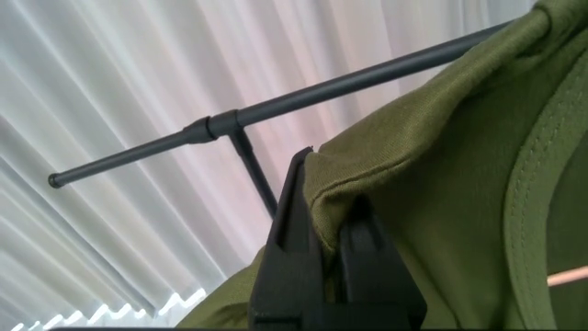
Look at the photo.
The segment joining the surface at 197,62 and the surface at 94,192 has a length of 0.8m.
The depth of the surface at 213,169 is 1.2m.
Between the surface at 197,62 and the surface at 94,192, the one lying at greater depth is the surface at 94,192.
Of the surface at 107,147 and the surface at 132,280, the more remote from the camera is the surface at 132,280.
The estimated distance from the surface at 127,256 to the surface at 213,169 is 0.7m.
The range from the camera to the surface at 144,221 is 1.3m.
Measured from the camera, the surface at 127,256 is 1.5m away.
